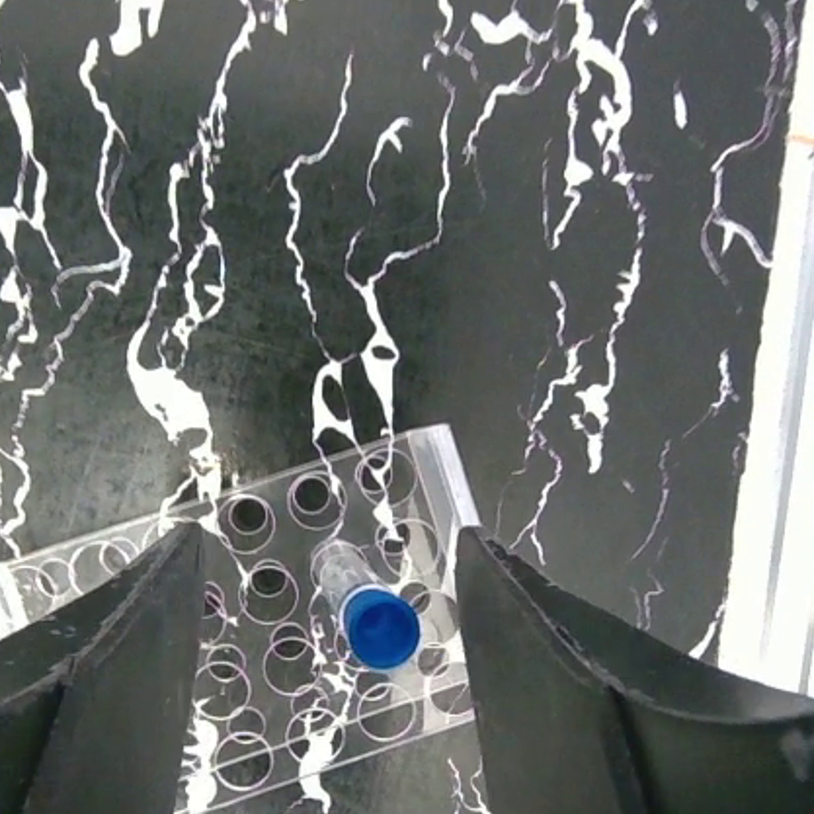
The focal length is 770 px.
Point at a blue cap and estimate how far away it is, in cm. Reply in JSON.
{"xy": [379, 627], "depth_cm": 14.1}
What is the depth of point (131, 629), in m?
0.095
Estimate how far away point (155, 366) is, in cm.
22.4
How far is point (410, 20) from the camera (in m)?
0.232
